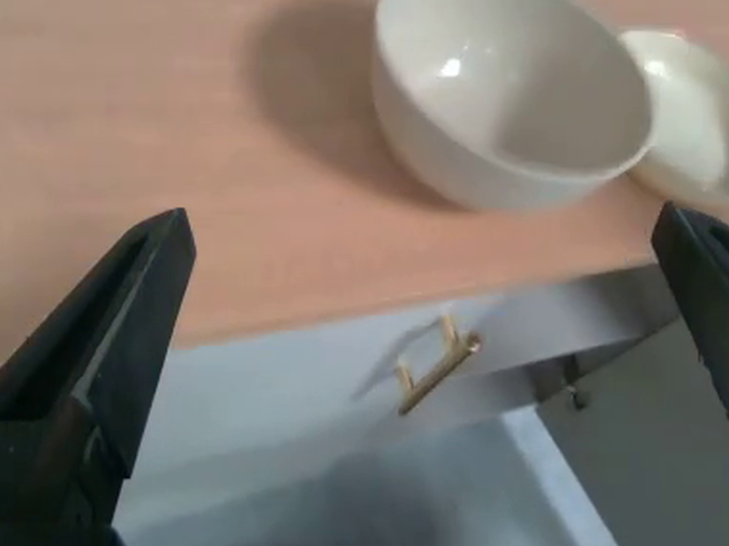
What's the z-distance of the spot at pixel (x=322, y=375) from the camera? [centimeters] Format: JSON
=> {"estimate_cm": 50.1}
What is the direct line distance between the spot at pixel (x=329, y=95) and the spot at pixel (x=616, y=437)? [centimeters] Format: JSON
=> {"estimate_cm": 76.8}
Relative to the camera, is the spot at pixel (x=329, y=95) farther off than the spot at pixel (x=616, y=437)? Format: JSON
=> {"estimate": false}
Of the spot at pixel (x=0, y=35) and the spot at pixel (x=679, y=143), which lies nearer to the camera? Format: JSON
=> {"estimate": "spot at pixel (x=0, y=35)"}
